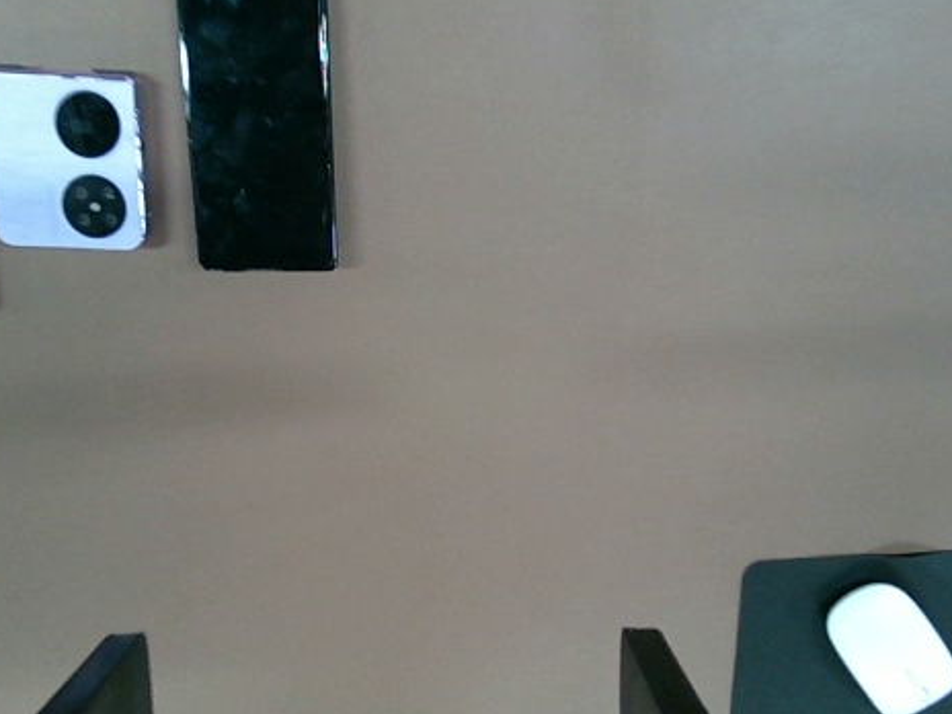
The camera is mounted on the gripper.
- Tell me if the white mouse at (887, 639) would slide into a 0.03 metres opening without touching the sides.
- No
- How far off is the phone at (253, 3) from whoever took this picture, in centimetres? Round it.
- 38 centimetres
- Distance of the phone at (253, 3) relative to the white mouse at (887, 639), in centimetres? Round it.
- 52 centimetres
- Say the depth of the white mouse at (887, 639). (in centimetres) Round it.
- 50 centimetres
